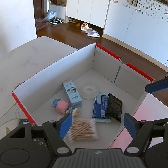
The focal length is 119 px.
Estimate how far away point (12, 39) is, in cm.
76.8
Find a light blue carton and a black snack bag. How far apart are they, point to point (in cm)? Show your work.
Light blue carton: at (72, 94), depth ≈ 30.1 cm
Black snack bag: at (114, 108), depth ≈ 29.7 cm
Gap across the image ≈ 11.3 cm
Depth gap = 30.1 - 29.7 = 0.4 cm
Distance = √(gap across the image² + depth gap²) = √(11.3² + 0.4²) = 11.3 cm
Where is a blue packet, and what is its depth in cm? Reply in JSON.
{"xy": [100, 106], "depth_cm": 31.4}
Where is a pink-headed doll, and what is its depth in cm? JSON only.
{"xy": [62, 105], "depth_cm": 28.3}
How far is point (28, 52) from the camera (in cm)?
40.4
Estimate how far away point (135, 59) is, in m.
1.556
